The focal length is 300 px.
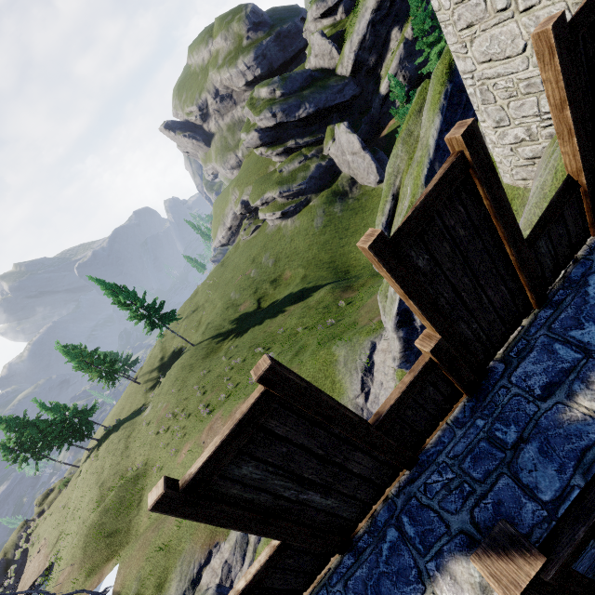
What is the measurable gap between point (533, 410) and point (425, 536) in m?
1.40

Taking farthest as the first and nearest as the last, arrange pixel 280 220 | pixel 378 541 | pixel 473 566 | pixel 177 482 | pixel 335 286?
pixel 280 220 > pixel 335 286 > pixel 378 541 > pixel 473 566 > pixel 177 482

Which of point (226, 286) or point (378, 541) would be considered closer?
point (378, 541)

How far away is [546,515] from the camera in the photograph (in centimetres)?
212

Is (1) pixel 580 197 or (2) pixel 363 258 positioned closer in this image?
(1) pixel 580 197

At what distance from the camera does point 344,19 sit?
41.6 m

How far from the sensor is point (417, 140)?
1052cm

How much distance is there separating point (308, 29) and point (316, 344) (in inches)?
2054

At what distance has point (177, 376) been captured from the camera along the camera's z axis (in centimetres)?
3797

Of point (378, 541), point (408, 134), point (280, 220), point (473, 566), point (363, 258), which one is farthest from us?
point (280, 220)

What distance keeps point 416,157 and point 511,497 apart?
33.8ft

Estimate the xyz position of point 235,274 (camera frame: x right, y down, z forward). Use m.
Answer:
(-10.51, -3.87, 50.56)

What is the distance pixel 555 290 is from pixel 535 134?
5167 millimetres

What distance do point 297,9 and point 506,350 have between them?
8671cm

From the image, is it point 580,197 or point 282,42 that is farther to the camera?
point 282,42

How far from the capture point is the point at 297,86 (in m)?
41.8

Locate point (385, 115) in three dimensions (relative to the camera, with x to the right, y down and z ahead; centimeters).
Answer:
(1261, -2608, 4269)

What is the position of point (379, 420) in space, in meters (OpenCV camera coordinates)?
(0.68, 1.02, 2.47)

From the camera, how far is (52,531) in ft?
129

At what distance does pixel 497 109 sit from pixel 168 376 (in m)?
43.0

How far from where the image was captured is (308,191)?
4569cm

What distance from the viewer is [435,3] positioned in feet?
18.2

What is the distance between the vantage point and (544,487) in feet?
7.23
